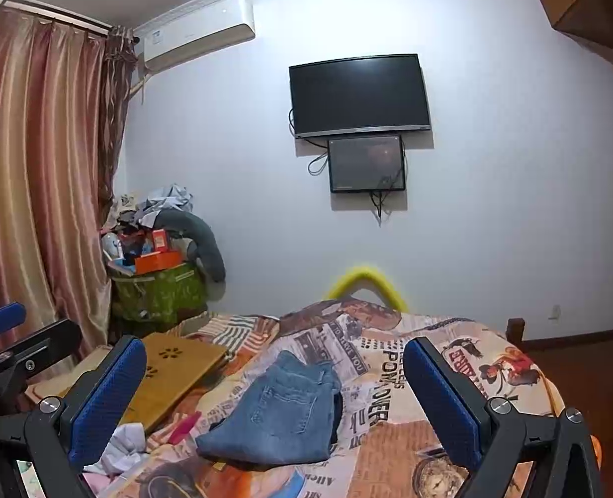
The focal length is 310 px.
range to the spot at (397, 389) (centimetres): 56.2
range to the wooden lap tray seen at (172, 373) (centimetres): 76.6
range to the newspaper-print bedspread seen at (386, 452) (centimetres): 39.0
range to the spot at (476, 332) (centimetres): 71.3
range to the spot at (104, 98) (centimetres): 161.6
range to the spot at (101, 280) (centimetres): 150.2
